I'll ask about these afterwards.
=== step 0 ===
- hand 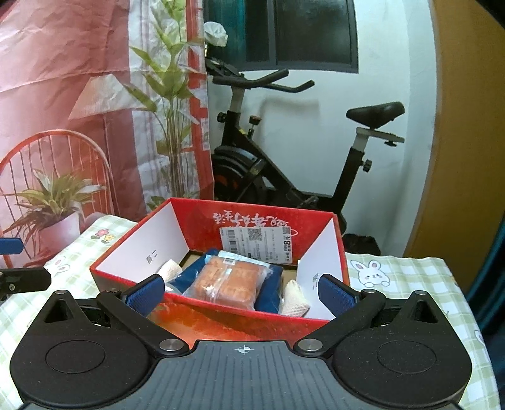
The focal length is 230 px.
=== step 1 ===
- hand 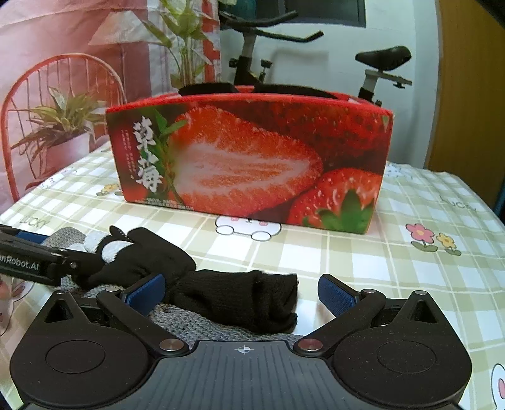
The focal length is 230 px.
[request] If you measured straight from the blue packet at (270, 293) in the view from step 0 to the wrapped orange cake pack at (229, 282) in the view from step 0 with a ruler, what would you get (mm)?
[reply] My estimate is 64 mm.
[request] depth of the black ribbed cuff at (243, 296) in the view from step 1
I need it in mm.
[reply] About 130 mm.
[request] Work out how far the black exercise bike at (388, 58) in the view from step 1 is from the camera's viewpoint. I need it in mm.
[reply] That's 583 mm.
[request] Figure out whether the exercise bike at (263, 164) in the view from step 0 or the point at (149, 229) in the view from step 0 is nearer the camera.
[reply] The point at (149, 229) in the view from step 0 is nearer.
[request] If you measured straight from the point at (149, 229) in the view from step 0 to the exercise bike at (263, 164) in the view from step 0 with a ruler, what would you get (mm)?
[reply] 789 mm or so.
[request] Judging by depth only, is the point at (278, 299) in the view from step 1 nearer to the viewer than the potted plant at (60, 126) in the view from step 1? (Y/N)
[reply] Y
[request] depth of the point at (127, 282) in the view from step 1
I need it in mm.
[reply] Approximately 145 mm.
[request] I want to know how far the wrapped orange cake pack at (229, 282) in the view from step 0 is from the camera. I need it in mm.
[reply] I'd estimate 300 mm.
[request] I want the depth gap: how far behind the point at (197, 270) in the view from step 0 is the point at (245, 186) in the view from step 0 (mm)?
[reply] My estimate is 764 mm.
